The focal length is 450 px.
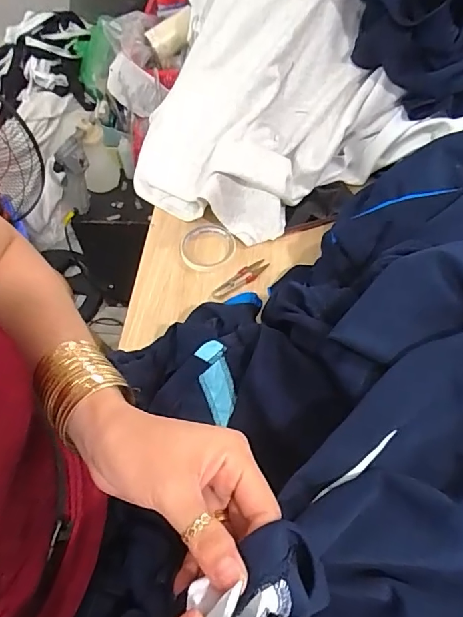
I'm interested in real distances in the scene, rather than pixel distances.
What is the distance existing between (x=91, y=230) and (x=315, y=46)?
0.763 m

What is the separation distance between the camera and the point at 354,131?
73.1cm

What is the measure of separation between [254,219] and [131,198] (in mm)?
668

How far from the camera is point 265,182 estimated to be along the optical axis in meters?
0.691

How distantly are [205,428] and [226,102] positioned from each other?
0.675 meters

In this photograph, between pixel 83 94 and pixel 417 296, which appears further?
pixel 83 94

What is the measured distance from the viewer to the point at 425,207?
527 mm

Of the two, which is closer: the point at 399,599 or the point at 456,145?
the point at 399,599

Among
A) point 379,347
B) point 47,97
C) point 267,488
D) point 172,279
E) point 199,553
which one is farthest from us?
point 47,97

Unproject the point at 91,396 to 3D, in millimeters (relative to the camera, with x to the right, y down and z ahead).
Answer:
(-83, 52, 266)

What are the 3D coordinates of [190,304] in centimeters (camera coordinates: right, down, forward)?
(-6.1, -0.6, 67.1)

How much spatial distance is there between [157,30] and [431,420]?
1.453 metres

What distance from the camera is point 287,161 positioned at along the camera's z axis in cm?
73.0

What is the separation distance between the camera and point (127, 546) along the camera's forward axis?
46.9cm

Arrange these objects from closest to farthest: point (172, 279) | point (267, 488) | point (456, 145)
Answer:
point (267, 488), point (456, 145), point (172, 279)

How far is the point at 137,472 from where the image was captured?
0.227 m

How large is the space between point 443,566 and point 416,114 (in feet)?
2.060

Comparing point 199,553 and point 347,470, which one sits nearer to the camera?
point 199,553

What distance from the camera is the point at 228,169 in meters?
0.685

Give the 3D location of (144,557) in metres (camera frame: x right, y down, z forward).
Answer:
(-0.089, 0.256, 0.462)

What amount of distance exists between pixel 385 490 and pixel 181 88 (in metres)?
0.860

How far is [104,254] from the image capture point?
1.244 m

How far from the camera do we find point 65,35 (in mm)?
1606
